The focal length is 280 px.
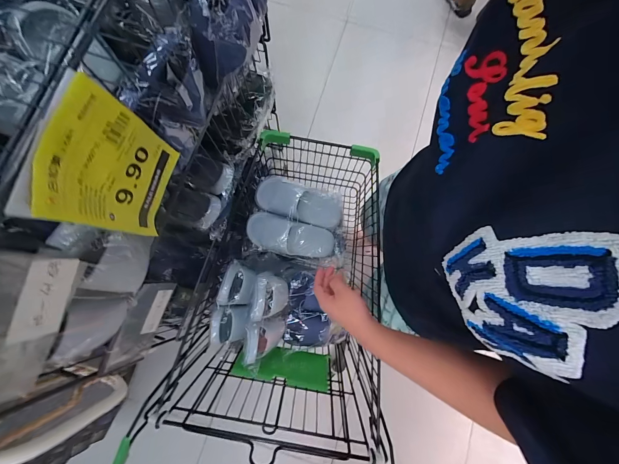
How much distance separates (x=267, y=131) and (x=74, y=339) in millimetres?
629

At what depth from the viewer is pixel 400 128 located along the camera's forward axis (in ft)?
7.099

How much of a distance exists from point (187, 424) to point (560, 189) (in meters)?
0.704

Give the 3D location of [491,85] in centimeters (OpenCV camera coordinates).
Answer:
(16.1, -12.9, 24.8)

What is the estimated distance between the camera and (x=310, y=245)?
0.845 metres

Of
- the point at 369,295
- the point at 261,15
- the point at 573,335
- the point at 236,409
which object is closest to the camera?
the point at 573,335

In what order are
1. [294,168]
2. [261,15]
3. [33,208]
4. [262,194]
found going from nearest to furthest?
1. [33,208]
2. [261,15]
3. [262,194]
4. [294,168]

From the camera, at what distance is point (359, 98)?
204.7cm

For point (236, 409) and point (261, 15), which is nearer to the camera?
point (261, 15)

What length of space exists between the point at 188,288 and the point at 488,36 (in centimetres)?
85.1

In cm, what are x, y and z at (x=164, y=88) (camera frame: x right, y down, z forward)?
(-21.9, -21.6, 42.4)

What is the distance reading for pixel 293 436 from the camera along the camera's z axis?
0.579 meters

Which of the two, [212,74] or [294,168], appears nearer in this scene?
[212,74]

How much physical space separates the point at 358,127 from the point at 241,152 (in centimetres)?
160.1

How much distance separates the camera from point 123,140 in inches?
13.01

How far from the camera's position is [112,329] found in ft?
1.441

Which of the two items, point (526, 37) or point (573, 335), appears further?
point (526, 37)

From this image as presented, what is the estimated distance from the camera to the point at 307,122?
2.172 metres

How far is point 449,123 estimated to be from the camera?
0.290 m

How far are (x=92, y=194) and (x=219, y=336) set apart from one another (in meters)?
0.537

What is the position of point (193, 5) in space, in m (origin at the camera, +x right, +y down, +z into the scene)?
(-0.168, -0.327, 0.407)

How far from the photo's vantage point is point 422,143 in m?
2.198

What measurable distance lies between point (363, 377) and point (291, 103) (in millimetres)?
1861
